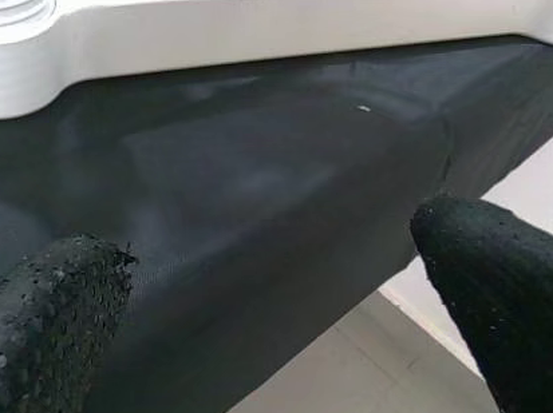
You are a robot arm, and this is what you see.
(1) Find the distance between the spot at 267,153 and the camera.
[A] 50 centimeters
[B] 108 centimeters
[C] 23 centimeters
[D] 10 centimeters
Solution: C
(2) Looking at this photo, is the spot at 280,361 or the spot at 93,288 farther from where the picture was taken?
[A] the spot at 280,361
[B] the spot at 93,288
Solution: A
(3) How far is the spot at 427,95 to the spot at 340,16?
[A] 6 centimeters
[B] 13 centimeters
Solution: A
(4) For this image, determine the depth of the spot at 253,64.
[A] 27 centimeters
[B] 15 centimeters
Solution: A
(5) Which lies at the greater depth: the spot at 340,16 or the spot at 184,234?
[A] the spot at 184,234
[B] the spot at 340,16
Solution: B
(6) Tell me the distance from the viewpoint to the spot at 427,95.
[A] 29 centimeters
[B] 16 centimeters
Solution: A
